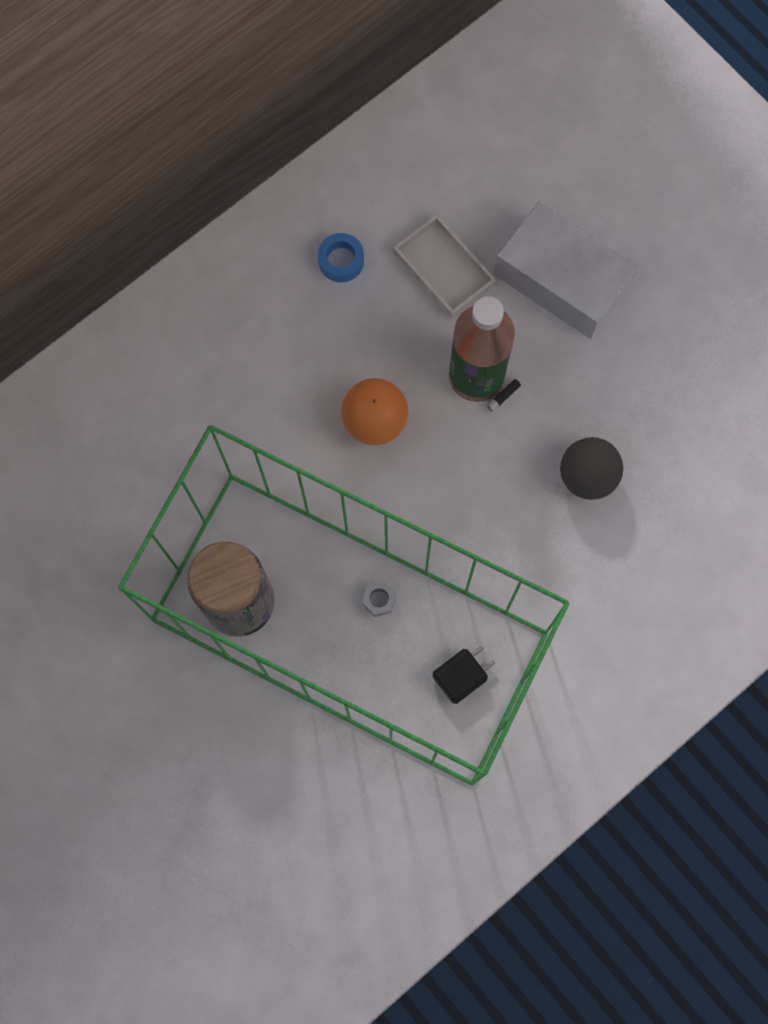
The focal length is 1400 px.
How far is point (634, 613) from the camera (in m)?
1.481
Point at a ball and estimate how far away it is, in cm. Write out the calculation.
Location: (591, 468)
Edges: (569, 446), (613, 490)
Span in pixels = √((613 - 569)² + (490 - 446)²) = 62 px
True span ≈ 6.5 cm
Depth = focal length · true span / span in pixels = 1400 · 6.5 / 62 = 146.8 cm
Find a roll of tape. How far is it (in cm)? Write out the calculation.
Location: (336, 244)
Edges: (341, 233), (341, 282)
Span in pixels = 282 - 233 = 49 px
True span ≈ 5.6 cm
Depth = focal length · true span / span in pixels = 1400 · 5.6 / 49 = 160.0 cm
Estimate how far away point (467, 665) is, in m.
1.443
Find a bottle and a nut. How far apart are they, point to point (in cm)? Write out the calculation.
Bottle: pixel (481, 350), depth ≈ 139.8 cm
Nut: pixel (374, 589), depth ≈ 147.1 cm
Difference across the image ≈ 26.6 cm
Depth difference = 147.1 - 139.8 = 7.3 cm
Straight-line distance = √(difference across the image² + depth difference²) = √(26.6² + 7.3²) = 27.6 cm
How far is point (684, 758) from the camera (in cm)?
216.3
